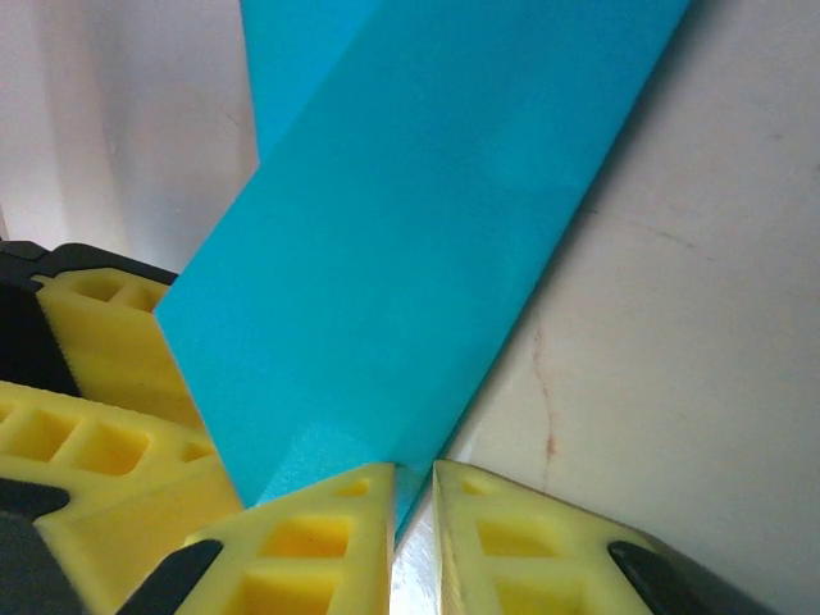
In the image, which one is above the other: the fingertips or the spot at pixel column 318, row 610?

The fingertips.

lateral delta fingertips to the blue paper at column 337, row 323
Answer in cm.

Left: 1.3cm.

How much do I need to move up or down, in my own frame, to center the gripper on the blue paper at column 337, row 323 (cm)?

Up: 3.2cm.

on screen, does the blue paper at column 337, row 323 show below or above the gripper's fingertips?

Above.

